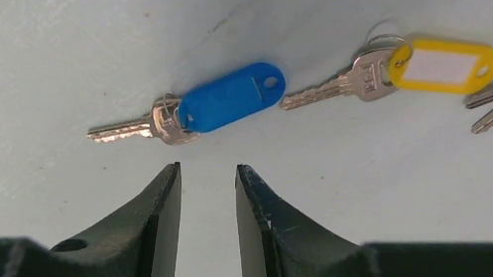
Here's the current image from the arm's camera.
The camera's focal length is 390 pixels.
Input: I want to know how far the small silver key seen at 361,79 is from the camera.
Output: 0.165 m
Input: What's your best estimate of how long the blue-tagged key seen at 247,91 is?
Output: 0.049 m
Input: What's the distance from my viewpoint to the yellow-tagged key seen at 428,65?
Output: 0.159 m
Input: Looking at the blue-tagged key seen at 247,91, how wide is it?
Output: 0.020 m
